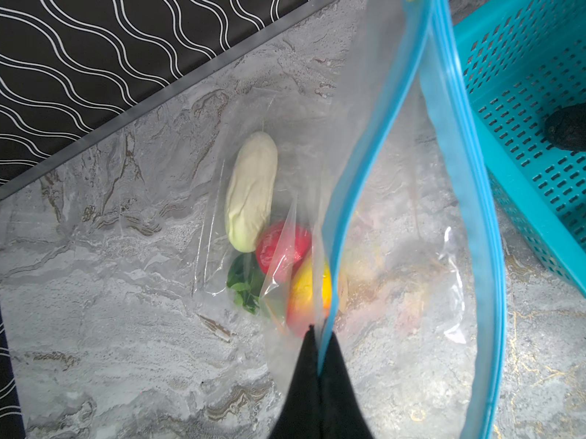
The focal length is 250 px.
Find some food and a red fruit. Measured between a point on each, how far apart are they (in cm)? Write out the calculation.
Food: at (250, 192), depth ~ 26.5 cm
Red fruit: at (269, 238), depth ~ 27.4 cm
Difference across the image ~ 5.1 cm
Depth difference = 27.4 - 26.5 = 0.9 cm
Straight-line distance = sqrt(difference across the image**2 + depth difference**2) = sqrt(5.1**2 + 0.9**2) = 5.2 cm
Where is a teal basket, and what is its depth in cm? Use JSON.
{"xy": [548, 55], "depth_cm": 27.5}
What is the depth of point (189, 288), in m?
0.308
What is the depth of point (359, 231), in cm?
28.8
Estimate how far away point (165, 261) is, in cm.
31.7
